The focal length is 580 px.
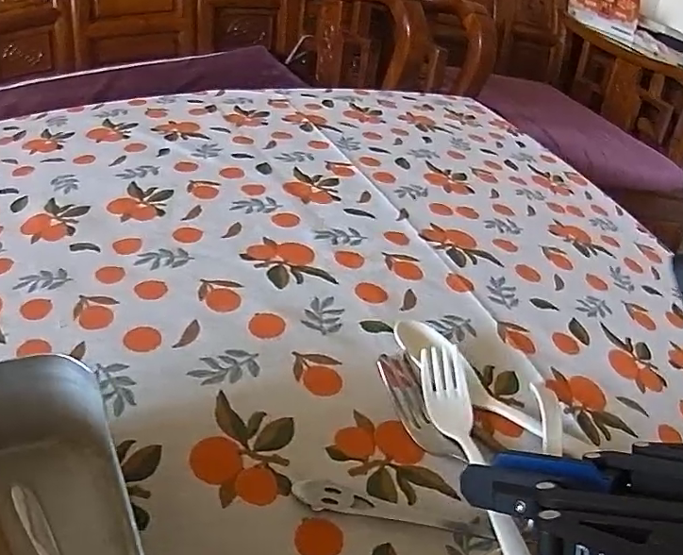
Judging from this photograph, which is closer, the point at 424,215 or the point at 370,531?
the point at 370,531

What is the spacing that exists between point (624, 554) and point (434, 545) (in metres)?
0.115

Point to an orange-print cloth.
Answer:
(174, 241)

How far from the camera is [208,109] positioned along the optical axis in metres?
0.615

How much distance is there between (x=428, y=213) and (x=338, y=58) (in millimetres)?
659

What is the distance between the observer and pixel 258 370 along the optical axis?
30.0 cm

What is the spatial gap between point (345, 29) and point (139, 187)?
678 mm

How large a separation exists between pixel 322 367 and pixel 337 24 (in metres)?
0.876

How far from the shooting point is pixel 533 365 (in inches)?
13.51

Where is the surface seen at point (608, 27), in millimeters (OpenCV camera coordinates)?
(832, -825, 1569)

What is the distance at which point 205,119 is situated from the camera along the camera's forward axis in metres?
0.587

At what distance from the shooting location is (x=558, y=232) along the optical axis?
50.5 cm

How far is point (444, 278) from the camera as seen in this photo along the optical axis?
403 millimetres

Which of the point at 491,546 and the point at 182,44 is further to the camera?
the point at 182,44

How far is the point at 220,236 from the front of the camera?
0.402 metres

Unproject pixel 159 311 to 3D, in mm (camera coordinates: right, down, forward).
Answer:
(-105, 18, 327)

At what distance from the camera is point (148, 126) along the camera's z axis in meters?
0.560

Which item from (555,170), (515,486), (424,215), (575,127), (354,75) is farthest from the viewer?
(575,127)
